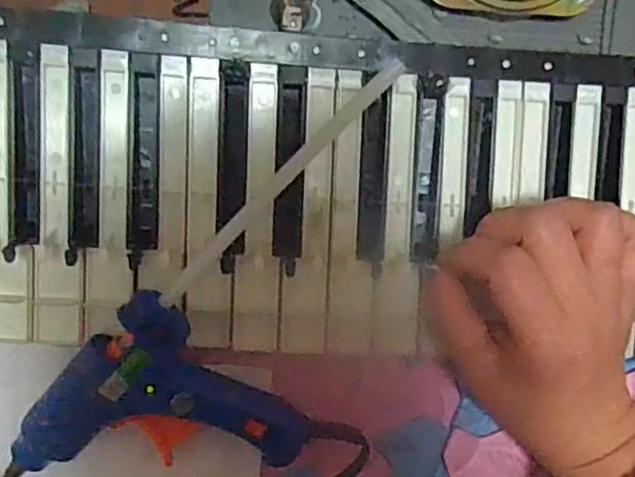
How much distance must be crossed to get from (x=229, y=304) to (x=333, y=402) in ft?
0.257

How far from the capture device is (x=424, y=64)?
1.093 ft

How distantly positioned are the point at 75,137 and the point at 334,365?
17.4cm

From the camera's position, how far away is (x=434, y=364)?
1.193ft

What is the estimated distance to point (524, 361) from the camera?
283mm

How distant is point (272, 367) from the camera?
0.349 metres

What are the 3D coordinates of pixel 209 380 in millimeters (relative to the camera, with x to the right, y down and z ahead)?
(-52, 69, 326)

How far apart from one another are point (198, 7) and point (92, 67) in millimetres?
63

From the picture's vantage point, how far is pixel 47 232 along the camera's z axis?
1.059 feet

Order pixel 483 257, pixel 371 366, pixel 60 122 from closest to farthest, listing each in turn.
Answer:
1. pixel 483 257
2. pixel 60 122
3. pixel 371 366

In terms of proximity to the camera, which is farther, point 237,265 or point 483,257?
point 237,265

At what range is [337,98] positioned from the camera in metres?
0.332

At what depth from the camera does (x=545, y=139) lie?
34.4 centimetres

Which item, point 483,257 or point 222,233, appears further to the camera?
point 222,233

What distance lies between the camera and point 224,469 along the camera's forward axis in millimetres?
347

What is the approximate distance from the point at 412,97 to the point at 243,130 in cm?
8.5

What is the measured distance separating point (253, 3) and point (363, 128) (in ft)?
0.276

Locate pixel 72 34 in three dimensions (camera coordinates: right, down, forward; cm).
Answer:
(-11.5, -9.6, 31.8)

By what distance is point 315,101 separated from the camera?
13.02 inches

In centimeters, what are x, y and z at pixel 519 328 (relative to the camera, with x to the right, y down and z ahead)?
(8.3, 3.7, 27.8)

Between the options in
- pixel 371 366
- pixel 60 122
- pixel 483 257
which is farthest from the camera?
pixel 371 366

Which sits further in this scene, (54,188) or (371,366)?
(371,366)

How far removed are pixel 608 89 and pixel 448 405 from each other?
0.605 ft
